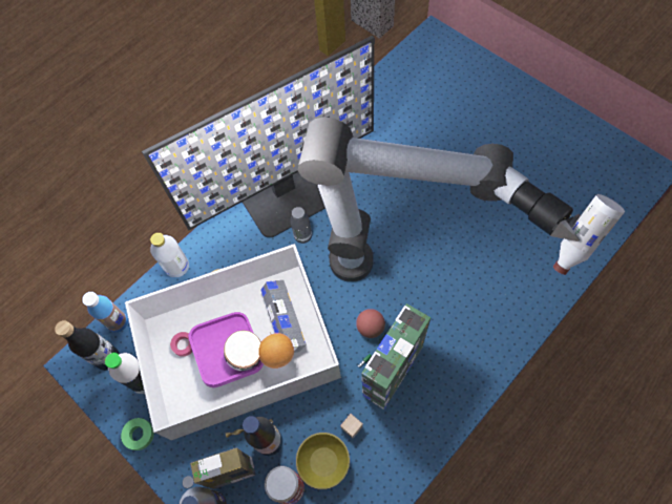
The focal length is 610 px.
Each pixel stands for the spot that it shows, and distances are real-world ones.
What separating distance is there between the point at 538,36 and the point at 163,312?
119.3 centimetres

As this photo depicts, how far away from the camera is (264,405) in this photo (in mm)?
1371

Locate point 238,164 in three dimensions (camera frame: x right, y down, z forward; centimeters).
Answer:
(-21.7, -19.6, 136.2)

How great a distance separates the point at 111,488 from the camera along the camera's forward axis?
202.6 centimetres

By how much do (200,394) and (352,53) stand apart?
822 mm

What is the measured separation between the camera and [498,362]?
4.552 feet

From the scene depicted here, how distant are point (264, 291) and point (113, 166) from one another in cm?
143.0

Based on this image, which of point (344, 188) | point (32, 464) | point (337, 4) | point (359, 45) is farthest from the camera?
point (337, 4)

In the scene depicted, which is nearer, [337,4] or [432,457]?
[432,457]

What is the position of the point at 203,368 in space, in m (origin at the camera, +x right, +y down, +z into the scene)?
(-0.299, 0.261, 1.374)

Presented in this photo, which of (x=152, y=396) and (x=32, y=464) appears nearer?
(x=152, y=396)

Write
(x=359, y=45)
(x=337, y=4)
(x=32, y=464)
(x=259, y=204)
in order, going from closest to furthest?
(x=359, y=45) < (x=259, y=204) < (x=32, y=464) < (x=337, y=4)

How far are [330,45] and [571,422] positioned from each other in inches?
71.85

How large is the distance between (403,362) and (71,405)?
1.464 m

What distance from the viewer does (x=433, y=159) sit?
3.819 ft

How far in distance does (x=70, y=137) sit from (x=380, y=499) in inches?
82.93

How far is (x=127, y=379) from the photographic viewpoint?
1.285m

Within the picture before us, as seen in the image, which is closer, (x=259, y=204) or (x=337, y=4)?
(x=259, y=204)

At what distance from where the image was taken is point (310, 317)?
4.765 ft

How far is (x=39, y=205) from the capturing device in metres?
2.506

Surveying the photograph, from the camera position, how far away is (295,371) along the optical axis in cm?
140.0

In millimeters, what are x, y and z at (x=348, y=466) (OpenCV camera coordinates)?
(25, 448, 1273)

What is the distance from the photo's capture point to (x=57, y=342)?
7.385 ft
